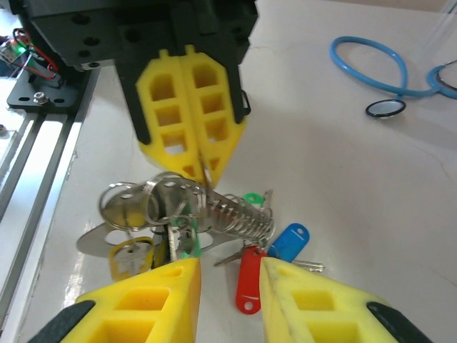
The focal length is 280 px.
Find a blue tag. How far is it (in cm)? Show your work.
Position in the image: (289, 244)
Opposite edges: (280, 235), (299, 252)
Apparent size = sqrt((299 - 280)**2 + (252 - 235)**2) = 25 px
Actual size ~ 2.1 cm
Depth = focal length * actual size / apparent size = 280 * 2.1 / 25 = 23.5 cm
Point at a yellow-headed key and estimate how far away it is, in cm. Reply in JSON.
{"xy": [129, 259], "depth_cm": 13.6}
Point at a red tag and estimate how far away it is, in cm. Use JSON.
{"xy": [248, 282], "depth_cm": 20.7}
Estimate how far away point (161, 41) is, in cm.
11.6
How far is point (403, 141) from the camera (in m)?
0.346
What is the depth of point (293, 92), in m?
0.374
